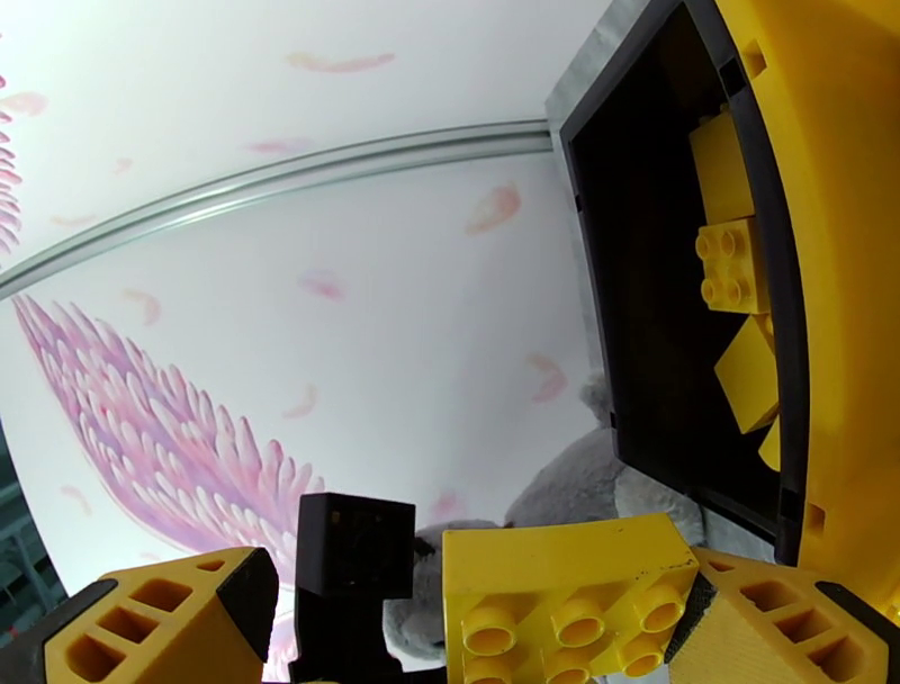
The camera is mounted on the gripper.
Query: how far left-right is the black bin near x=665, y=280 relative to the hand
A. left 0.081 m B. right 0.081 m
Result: B. right 0.081 m
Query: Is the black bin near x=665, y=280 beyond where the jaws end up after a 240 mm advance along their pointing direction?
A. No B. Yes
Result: A. No
